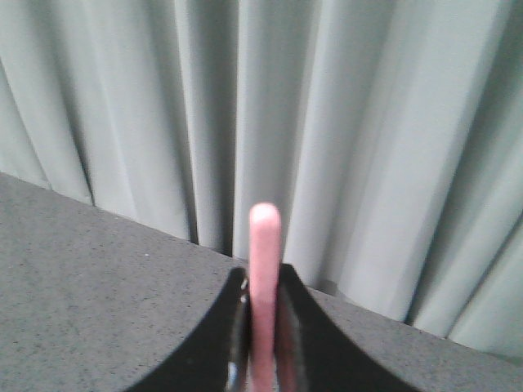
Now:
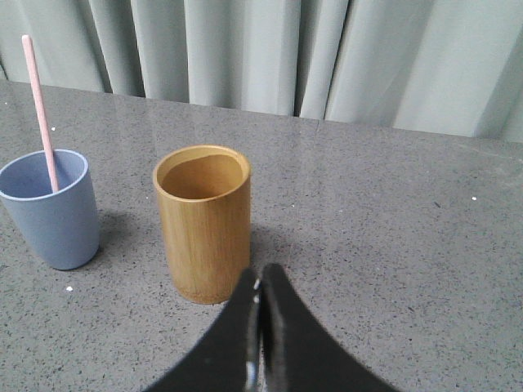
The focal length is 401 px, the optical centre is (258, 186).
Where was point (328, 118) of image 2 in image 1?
[452, 339]
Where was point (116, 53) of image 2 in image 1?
[211, 209]
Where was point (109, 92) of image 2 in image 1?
[195, 239]
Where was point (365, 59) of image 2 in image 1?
[522, 298]
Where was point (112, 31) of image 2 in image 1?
[212, 189]
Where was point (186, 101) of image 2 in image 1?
hidden
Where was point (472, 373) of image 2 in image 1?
out of view
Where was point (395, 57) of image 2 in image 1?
out of view
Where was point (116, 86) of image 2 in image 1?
[203, 238]
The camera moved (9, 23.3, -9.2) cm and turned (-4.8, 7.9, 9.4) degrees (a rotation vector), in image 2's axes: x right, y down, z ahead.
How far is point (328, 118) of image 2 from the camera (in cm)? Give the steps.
In image 1: (452, 339)
Lens distortion: small
Corrected for the turn = (452, 339) rotated by (4.8, -7.9, -9.4) degrees = (402, 268)
Shift in y = 268 - 118 = 150 px
Pixels from centre = 268 - 186 = 82 px
Depth = (focal length · move down - pixels from centre · move ahead) / shift = (401 · 23.3 - 82 · (-9.2)) / 150 = (9343.3 - (-754.4)) / 150 = 10097.7 / 150 = 67.3 cm
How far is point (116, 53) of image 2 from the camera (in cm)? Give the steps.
In image 1: (211, 209)
Lens distortion: small
Corrected for the turn = (211, 209) rotated by (4.8, -7.9, -9.4) degrees = (156, 188)
Shift in y = 188 - 53 = 135 px
Pixels from centre = 188 - 186 = 2 px
Depth = (focal length · move down - pixels from centre · move ahead) / shift = (401 · 23.3 - 2 · (-9.2)) / 135 = (9343.3 - (-18.4)) / 135 = 9361.7 / 135 = 69.3 cm
